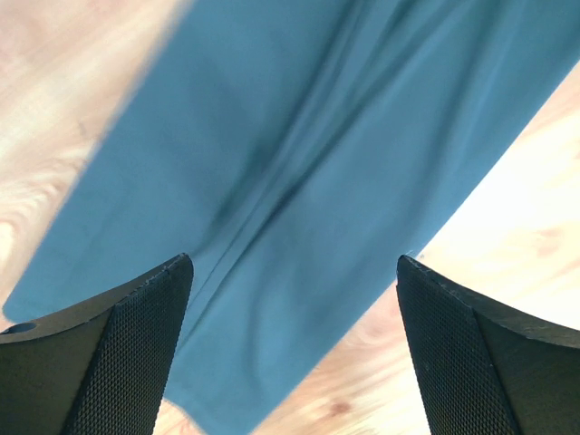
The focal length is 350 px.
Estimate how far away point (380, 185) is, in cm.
23.4
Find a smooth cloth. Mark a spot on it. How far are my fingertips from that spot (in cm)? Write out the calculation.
Where the fingertips would meet: pixel (293, 268), depth ≈ 14.9 cm
Smooth cloth: pixel (299, 136), depth ≈ 22.5 cm
Ahead = object depth - fingertip depth = 22.5 - 14.9 = 7.6 cm
Right of the fingertips ≈ 0.3 cm
Down from the fingertips ≈ -7.4 cm
Total distance = √(ahead² + right² + down²) = √(7.6² + 0.3² + (-7.4)²) = 10.6 cm
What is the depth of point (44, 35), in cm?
20.9
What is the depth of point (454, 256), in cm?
24.9
